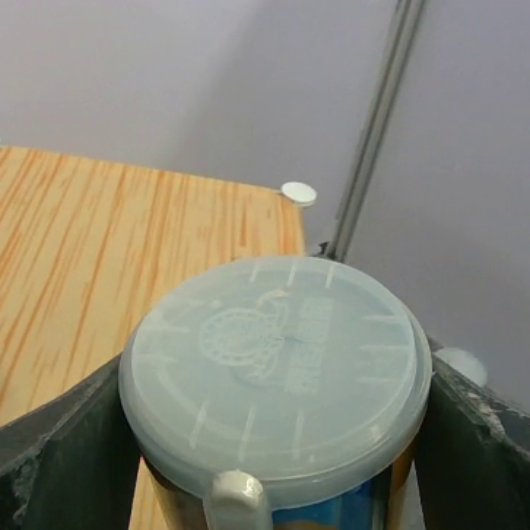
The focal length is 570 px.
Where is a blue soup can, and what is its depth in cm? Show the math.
Pixel: (275, 375)
Endpoints: (142, 447), (411, 447)
Apparent size = 411 - 142 = 269 px
Actual size ≈ 5.0 cm
Depth = focal length * actual size / apparent size = 570 * 5.0 / 269 = 10.6 cm
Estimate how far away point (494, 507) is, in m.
0.08
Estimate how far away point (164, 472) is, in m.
0.10
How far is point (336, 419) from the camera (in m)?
0.10
